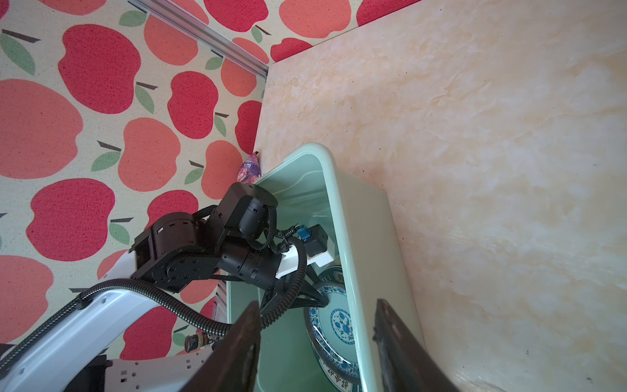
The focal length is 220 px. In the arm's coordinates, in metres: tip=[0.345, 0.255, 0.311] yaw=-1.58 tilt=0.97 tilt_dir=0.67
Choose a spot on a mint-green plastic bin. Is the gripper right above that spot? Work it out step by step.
Mint-green plastic bin: at (286, 360)
Where the gripper would land: (460, 268)
Error right in the picture: about -0.271 m
Error up in the picture: about -0.157 m
Picture right, in the arm's axes = (cos(yaw), sin(yaw)) = (cos(-1.58), sin(-1.58)) = (-0.009, -1.000)
Picture up, in the arm's axes = (-sin(yaw), cos(yaw)) = (1.000, -0.009)
Move = error right * picture right + error up * picture up = -0.271 * (-0.009, -1.000) + (-0.157) * (1.000, -0.009) = (-0.155, 0.272) m
Goal = tip + move = (0.345, 0.255) + (-0.155, 0.272) = (0.190, 0.527) m
Length of the move = sqrt((-0.155)^2 + 0.272^2) = 0.313 m
Lined up (within 0.02 m)? 0.313 >= 0.02, so no
